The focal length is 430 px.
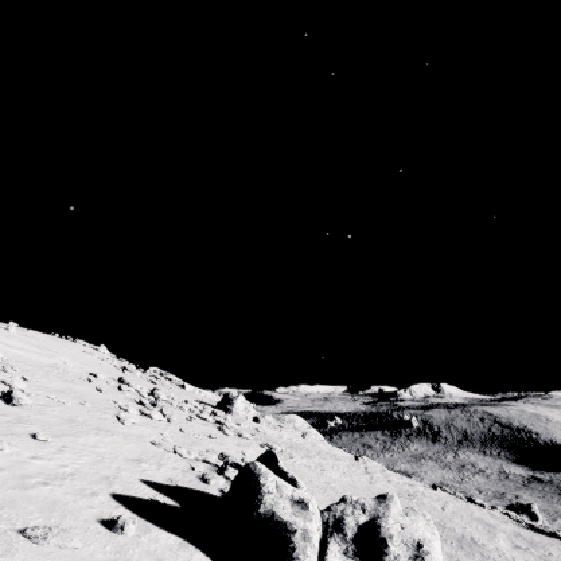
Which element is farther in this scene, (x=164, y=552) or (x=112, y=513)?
(x=112, y=513)

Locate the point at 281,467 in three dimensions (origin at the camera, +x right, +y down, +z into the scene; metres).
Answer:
(0.08, 5.84, 12.83)

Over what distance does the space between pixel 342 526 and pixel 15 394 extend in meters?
12.7

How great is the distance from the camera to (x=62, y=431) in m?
15.3

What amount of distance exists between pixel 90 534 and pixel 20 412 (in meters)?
7.86

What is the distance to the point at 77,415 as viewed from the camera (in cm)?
1778

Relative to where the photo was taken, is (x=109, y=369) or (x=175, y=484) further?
(x=109, y=369)

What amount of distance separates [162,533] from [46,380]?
1374 cm

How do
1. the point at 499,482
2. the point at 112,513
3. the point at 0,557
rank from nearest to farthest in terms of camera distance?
the point at 0,557 → the point at 112,513 → the point at 499,482

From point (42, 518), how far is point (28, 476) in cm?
208

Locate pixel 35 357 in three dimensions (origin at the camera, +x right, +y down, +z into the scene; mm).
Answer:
(-14303, 4767, 26176)

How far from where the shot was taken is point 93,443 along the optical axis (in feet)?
50.3

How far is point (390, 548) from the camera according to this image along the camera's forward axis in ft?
34.1

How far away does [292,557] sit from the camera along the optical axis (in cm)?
955

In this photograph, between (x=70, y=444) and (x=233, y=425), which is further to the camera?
(x=233, y=425)

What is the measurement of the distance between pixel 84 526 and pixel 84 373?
62.9ft

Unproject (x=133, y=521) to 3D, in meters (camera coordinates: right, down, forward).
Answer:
(-3.45, 5.81, 10.08)

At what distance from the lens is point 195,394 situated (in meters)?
48.1

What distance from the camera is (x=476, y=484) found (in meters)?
67.2

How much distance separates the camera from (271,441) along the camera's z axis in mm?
31380

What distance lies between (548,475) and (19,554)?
296 ft

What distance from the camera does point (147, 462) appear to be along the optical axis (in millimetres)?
15330

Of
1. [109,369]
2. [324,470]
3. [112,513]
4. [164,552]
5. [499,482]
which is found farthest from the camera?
[499,482]
